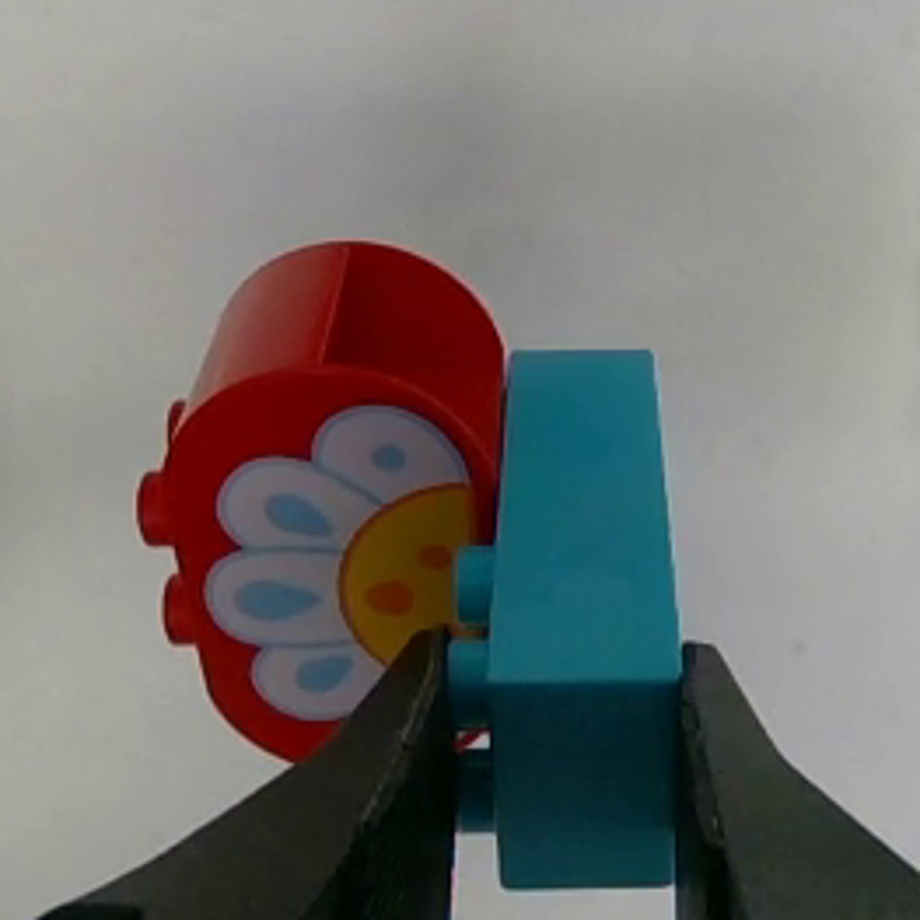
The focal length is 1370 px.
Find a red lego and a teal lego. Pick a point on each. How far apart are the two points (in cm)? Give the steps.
Red lego: at (320, 498), depth: about 15.8 cm
Teal lego: at (568, 680), depth: about 12.9 cm
Offset in the image plane: about 3.4 cm
Depth offset = 15.8 - 12.9 = 2.9 cm
Total distance = sqrt(offset in the image plane^2 + depth offset^2) = sqrt(3.4^2 + 2.9^2) = 4.5 cm
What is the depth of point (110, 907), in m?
0.08
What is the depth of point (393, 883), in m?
0.10
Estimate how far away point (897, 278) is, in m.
0.35
